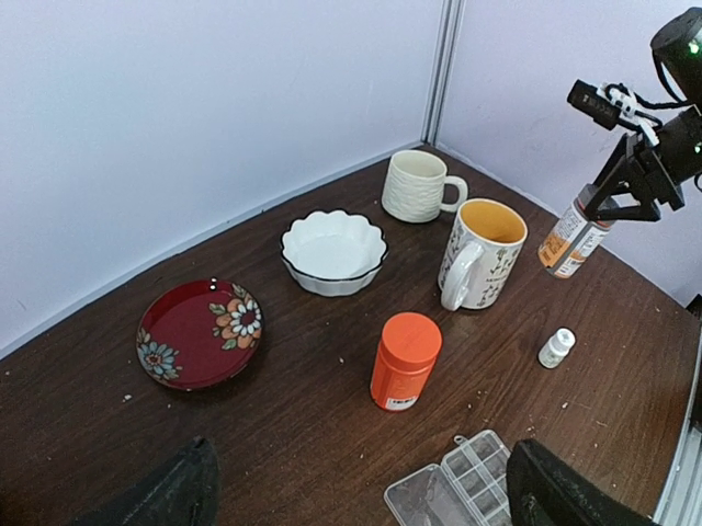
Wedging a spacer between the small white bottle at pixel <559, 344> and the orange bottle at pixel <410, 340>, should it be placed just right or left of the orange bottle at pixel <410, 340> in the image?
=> Right.
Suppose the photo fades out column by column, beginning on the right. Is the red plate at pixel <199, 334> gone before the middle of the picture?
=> No.
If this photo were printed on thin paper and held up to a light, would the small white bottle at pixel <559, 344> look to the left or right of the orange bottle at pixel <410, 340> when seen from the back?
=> Left.
